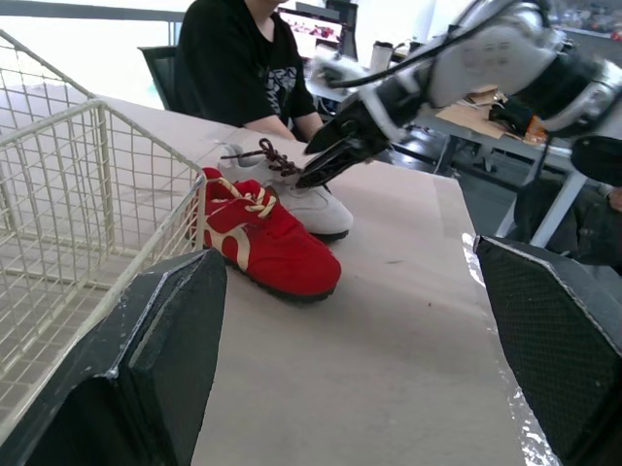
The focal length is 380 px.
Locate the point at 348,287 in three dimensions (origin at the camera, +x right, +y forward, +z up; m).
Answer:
(0.032, 0.349, -0.052)

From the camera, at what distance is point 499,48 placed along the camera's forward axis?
11.41 inches

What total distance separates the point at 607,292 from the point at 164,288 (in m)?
0.078

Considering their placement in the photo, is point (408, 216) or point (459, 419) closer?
point (459, 419)

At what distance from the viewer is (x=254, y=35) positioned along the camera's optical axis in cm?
90.0

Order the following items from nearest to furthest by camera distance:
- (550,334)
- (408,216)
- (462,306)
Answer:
(550,334) < (462,306) < (408,216)

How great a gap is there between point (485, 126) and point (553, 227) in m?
0.427

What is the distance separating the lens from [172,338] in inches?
2.49

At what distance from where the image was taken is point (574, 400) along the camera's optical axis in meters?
0.064

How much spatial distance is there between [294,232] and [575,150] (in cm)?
25.3

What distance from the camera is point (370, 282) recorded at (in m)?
0.363

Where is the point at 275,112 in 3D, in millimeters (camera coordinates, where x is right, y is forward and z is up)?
(-91, 928, 288)

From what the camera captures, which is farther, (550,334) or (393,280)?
(393,280)

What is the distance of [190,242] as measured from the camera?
279 mm

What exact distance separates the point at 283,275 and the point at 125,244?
0.147m

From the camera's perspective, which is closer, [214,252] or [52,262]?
[214,252]

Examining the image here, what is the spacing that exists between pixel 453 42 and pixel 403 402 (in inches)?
10.69

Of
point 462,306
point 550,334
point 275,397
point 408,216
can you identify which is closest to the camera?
point 550,334

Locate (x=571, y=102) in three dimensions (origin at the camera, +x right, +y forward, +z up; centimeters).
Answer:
(21.1, 30.8, 10.4)

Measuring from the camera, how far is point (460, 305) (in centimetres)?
35.5

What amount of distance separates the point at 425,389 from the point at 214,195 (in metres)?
0.233

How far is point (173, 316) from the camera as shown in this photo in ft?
0.213

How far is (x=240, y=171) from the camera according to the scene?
1.290 ft
